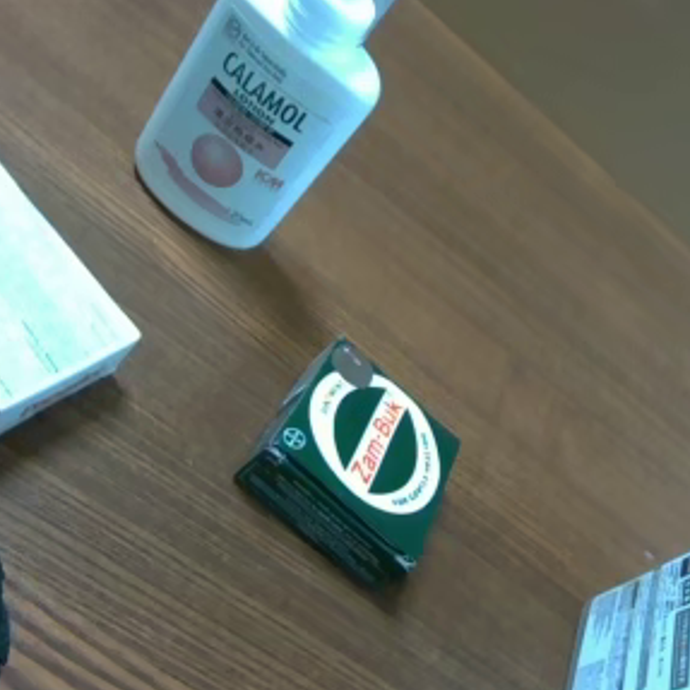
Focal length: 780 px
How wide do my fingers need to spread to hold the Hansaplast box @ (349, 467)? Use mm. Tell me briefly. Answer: The Hansaplast box @ (349, 467) is approximately 64 mm in width.
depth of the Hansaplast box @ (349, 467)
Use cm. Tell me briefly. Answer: The depth of the Hansaplast box @ (349, 467) is 25.2 cm.
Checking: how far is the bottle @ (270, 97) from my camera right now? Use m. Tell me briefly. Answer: The bottle @ (270, 97) is at a depth of 0.261 m.
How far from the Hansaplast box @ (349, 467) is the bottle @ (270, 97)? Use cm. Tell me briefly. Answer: The direct distance between the bottle @ (270, 97) and the Hansaplast box @ (349, 467) works out to 12.5 cm.
